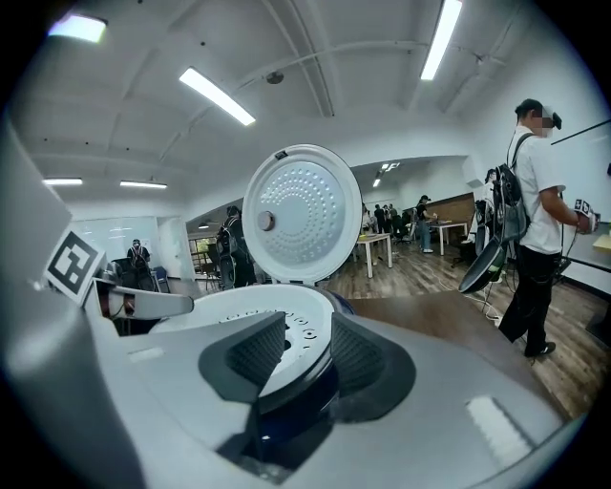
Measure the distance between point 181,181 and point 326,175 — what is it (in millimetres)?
5775

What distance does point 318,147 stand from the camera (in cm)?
21.5

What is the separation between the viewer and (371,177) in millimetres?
4337

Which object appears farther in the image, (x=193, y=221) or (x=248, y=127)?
(x=193, y=221)

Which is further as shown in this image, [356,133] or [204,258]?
[204,258]

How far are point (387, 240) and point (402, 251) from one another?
60.15 inches

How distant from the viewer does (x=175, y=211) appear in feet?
12.332

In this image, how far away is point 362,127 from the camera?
2255 mm

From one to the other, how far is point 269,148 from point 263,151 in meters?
0.153

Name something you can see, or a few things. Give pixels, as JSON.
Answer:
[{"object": "tray", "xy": [306, 348]}]

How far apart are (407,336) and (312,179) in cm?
24.5

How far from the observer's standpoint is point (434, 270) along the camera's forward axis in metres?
2.107

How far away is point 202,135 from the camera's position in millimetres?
2336

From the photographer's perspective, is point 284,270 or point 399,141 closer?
point 284,270

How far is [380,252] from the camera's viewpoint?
3.596 metres

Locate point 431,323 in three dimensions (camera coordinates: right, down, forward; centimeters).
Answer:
(35.8, 23.7, 30.7)

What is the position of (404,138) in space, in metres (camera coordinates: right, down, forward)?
(1.791, -1.923, 2.055)

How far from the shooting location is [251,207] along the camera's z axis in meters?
0.307
